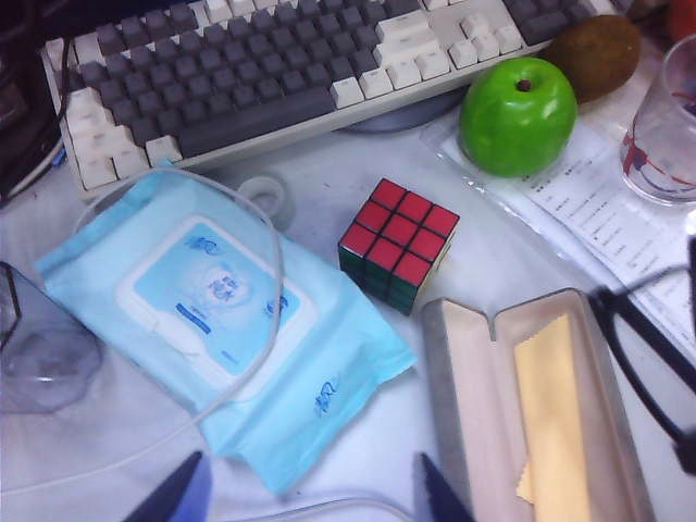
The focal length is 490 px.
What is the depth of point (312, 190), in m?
0.383
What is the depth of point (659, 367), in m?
0.324
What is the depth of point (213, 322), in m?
0.300
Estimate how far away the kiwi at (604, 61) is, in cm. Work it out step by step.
True size ~ 5.8 cm
Endpoints: (573, 24), (623, 84)
Apparent size = sqrt((623 - 573)**2 + (84 - 24)**2) = 78 px
Distance = focal length * true size / apparent size = 490 * 5.8 / 78 = 36.4 cm
